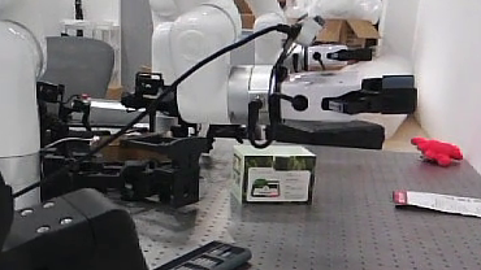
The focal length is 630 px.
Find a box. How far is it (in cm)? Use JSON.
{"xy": [276, 174], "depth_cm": 120.3}
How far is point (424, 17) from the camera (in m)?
2.74
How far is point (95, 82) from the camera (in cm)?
286.7
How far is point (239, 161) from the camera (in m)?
1.21
